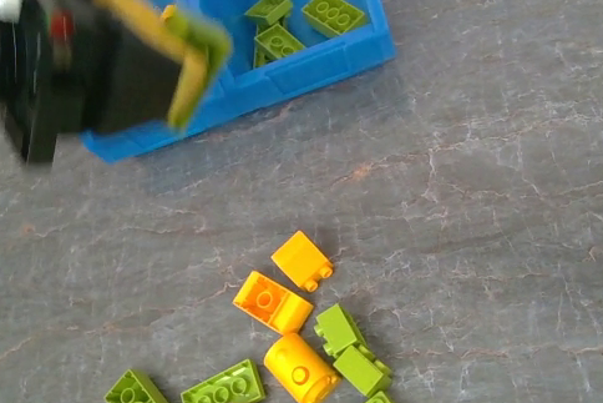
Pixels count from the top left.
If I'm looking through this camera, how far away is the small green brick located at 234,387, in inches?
14.9 in.
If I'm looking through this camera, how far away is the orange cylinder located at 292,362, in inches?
13.7 in.
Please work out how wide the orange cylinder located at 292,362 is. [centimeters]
3.2 cm.
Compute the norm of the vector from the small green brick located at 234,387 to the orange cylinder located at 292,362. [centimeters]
6.3 cm.
